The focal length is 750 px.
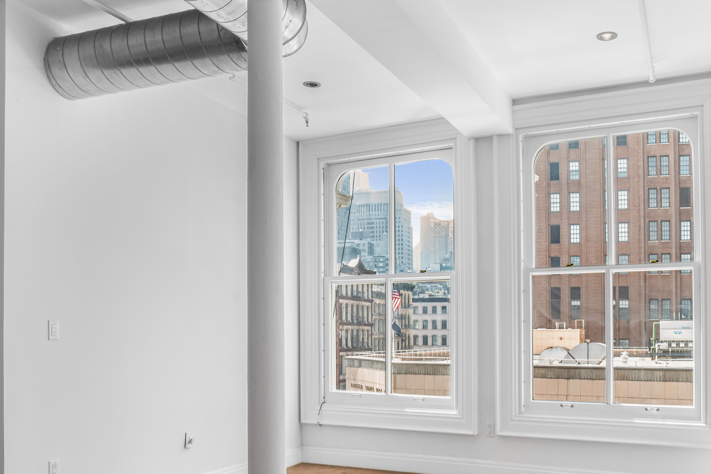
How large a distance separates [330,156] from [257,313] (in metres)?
4.22

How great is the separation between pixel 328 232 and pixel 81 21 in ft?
9.45

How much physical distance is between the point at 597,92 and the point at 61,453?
439cm

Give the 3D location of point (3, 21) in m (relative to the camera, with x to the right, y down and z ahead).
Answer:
(-1.84, -1.12, 4.35)

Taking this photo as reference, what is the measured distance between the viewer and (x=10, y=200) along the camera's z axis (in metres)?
4.23

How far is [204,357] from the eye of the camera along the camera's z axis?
223 inches

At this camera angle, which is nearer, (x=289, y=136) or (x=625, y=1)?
(x=625, y=1)

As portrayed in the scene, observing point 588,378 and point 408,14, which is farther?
point 588,378

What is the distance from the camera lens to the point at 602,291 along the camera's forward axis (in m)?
5.60

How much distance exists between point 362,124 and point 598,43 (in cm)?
236

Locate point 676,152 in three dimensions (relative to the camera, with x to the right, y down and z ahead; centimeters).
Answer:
(238, -62, 542)

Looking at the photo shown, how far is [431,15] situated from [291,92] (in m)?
1.89

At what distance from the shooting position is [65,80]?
4501mm

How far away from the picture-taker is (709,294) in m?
5.11

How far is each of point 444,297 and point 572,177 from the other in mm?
1446

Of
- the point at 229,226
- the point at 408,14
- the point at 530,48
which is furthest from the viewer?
the point at 229,226

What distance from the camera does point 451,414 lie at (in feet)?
19.8

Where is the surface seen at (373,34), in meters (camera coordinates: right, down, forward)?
(0.11, -1.03, 4.02)

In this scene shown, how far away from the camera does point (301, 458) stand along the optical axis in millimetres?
6697

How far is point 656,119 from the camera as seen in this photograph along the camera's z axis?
5.47 metres

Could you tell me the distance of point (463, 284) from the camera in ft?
19.9

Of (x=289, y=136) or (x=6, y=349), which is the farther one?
(x=289, y=136)

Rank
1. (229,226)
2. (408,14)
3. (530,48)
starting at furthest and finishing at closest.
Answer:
1. (229,226)
2. (530,48)
3. (408,14)
